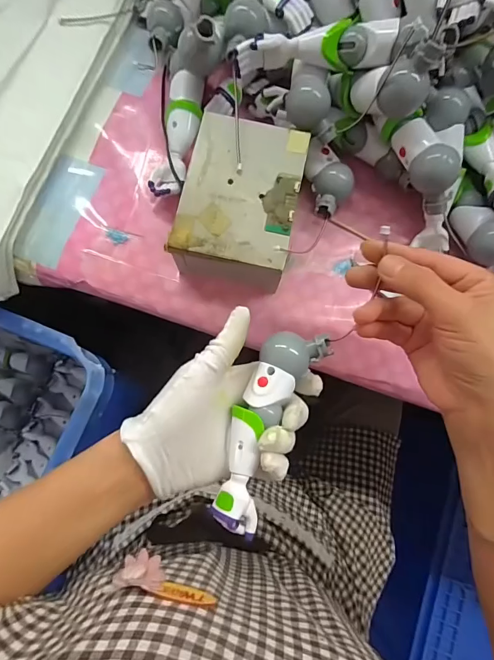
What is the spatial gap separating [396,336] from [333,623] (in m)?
0.195

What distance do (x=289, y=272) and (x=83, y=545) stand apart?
26.6 centimetres

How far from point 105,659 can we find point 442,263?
0.911 feet

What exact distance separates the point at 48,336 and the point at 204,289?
0.572ft

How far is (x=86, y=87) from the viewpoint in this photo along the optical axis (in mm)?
366

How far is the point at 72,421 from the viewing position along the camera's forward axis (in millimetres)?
371

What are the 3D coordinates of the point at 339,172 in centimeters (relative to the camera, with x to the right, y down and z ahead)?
(8.2, -14.0, 33.4)

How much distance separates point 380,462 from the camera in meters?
0.532

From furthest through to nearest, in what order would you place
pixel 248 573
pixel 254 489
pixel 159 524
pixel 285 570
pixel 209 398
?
1. pixel 254 489
2. pixel 159 524
3. pixel 285 570
4. pixel 248 573
5. pixel 209 398

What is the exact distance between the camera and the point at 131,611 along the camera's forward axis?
199 mm

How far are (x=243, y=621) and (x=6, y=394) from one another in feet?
1.774

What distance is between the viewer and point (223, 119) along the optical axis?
1.022 ft

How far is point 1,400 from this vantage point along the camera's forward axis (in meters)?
0.600

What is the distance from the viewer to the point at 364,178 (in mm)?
362

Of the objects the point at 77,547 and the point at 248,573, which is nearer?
the point at 77,547

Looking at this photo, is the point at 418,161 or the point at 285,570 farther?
the point at 285,570

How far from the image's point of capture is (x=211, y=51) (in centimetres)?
31.2

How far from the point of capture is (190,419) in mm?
241

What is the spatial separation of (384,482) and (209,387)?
396 mm

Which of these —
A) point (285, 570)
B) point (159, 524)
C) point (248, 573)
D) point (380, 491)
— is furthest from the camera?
point (380, 491)

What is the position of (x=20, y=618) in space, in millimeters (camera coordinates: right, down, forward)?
(-132, 167, 219)

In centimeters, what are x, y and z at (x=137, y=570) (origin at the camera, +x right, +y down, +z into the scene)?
(-6.5, 14.2, 22.2)

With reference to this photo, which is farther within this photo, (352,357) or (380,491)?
(380,491)
